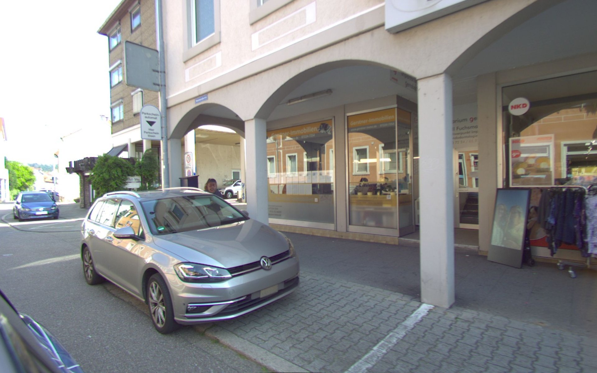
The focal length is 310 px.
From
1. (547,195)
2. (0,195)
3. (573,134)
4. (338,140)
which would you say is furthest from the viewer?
(0,195)

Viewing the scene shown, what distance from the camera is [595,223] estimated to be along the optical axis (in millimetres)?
4098

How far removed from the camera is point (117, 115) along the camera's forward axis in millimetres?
26941

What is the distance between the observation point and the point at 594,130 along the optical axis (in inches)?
463

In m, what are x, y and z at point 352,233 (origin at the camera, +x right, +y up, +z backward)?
(1.47, -1.17, -7.75)

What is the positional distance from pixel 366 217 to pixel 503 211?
3.06 m

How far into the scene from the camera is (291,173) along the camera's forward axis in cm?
920

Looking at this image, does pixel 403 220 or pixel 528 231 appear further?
pixel 403 220

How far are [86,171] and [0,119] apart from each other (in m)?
41.3

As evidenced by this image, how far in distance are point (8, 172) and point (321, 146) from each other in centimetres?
7133

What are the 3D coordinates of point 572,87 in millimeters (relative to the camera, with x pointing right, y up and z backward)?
(5408, 1838, -6013)

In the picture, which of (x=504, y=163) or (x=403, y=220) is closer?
(x=403, y=220)

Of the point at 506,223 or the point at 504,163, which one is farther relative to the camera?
the point at 504,163

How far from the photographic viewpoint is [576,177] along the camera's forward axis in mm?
5369

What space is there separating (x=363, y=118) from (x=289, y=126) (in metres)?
2.41

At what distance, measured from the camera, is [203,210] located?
5.43 metres

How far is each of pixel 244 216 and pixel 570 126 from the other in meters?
12.2

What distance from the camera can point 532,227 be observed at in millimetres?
4961

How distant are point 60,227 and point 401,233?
14.3m

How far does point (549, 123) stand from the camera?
1006cm

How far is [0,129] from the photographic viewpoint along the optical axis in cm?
4651

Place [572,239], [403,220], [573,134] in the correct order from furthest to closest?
[573,134]
[403,220]
[572,239]

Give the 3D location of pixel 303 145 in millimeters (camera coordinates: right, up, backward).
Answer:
(360, 1542, -12189)
